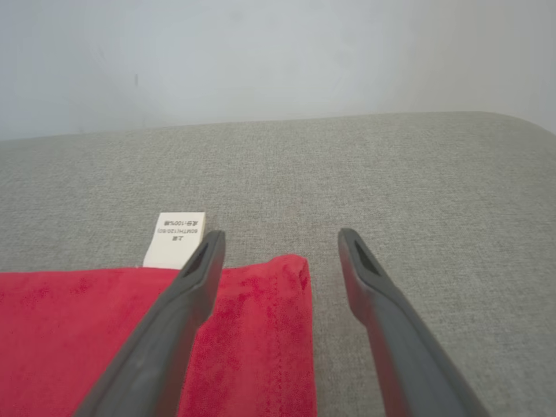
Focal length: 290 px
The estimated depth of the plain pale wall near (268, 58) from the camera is 0.380 m.
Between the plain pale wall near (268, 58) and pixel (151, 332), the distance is 0.385 m.
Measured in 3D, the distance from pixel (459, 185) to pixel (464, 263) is 0.071 m.
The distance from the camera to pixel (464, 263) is 0.143 m.
